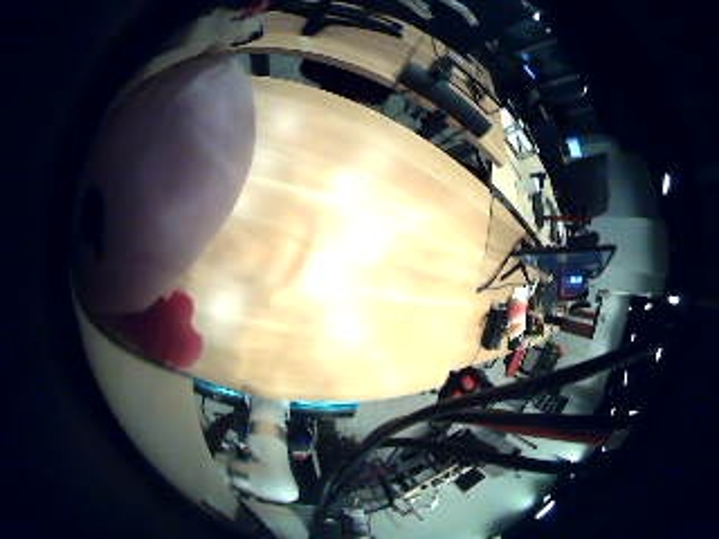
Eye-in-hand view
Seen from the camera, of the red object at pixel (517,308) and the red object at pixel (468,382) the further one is the red object at pixel (468,382).
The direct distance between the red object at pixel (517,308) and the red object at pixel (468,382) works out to 71.1 cm.
